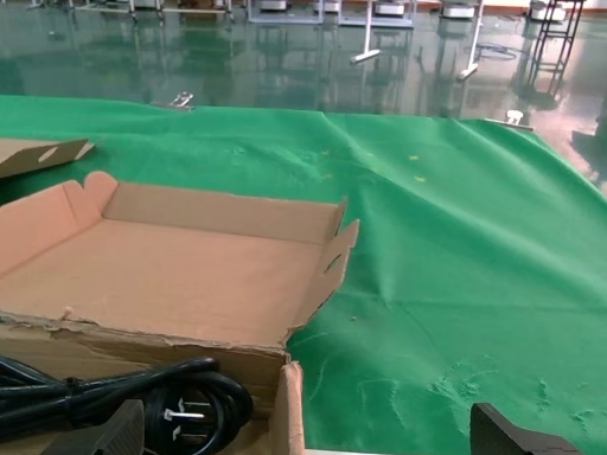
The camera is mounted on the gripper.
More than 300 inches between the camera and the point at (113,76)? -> no
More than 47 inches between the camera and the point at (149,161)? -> no
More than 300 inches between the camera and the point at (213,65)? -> no
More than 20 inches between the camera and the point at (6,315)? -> no
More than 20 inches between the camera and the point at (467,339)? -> no
